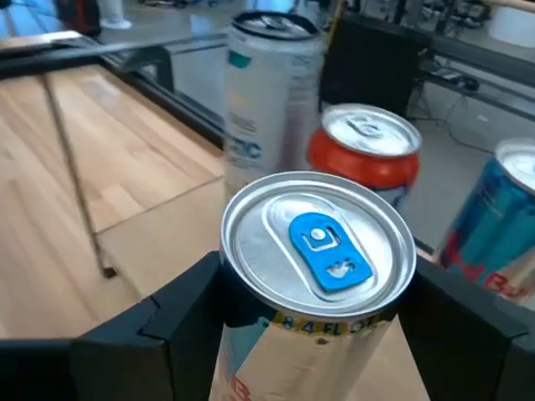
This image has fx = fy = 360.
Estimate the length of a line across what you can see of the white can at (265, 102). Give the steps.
Actual size ≈ 5.9 cm
Edges: (227, 101), (317, 104)
Apparent size = sqrt((317 - 227)^2 + (104 - 101)^2) = 90 px
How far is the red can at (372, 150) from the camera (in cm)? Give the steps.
Actual size ≈ 5.8 cm
Edges: (322, 126), (417, 171)
Apparent size = sqrt((417 - 322)^2 + (171 - 126)^2) = 105 px
Depth = focal length * actual size / apparent size = 360 * 5.8 / 105 = 19.9 cm
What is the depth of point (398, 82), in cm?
228.5
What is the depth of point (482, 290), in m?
0.078
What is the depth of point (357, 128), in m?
0.201
